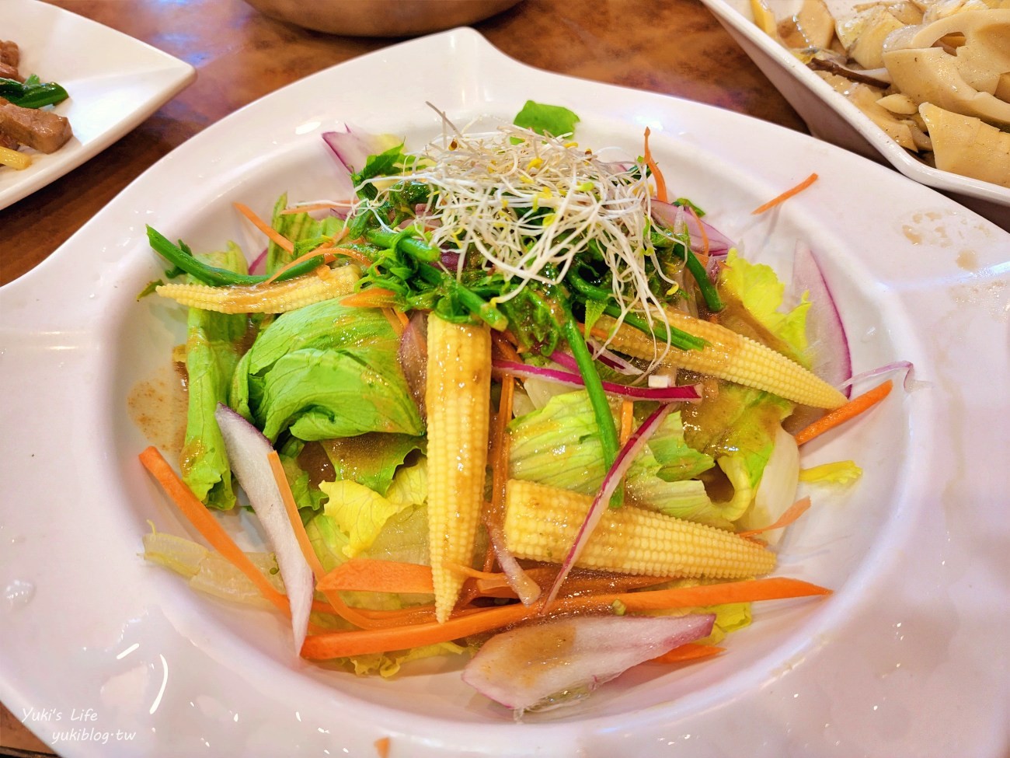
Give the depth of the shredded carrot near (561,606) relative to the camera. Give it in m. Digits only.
0.148

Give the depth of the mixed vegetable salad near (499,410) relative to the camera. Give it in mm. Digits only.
160

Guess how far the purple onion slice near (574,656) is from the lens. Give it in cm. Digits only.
13.8

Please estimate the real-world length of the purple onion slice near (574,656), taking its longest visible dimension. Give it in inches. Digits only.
1.9

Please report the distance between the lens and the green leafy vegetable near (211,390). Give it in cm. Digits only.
17.0

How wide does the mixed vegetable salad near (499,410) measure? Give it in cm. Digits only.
15.2

